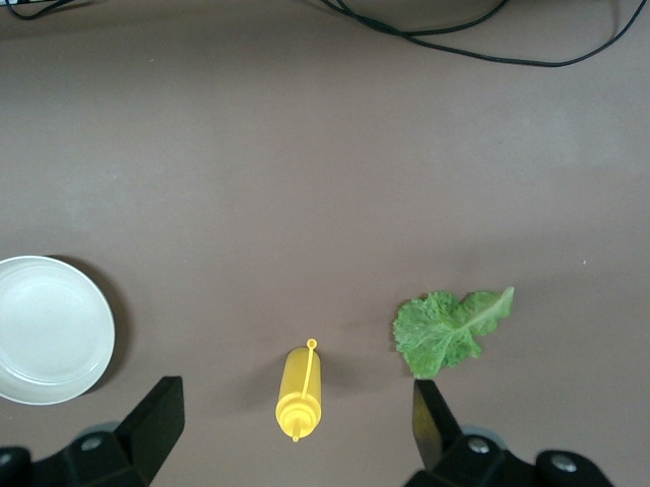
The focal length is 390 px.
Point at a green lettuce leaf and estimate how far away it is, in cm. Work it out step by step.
Position in the image: (446, 328)
Endpoints: (397, 350), (513, 294)
Apparent span = √((513 - 397)² + (350 - 294)²) = 129 px
Physical span ≈ 17.1 cm
Depth = focal length × physical span / apparent span = 390 × 17.1 / 129 = 51.7 cm
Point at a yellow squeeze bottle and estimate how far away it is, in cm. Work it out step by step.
Position in the image: (299, 395)
Endpoints: (279, 390), (321, 390)
Apparent span = 321 - 279 = 42 px
Physical span ≈ 4.7 cm
Depth = focal length × physical span / apparent span = 390 × 4.7 / 42 = 43.6 cm
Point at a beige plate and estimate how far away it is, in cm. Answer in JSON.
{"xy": [46, 331], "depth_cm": 52.4}
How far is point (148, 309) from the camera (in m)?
0.533
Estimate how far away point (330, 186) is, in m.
0.528
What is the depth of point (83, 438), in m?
0.107
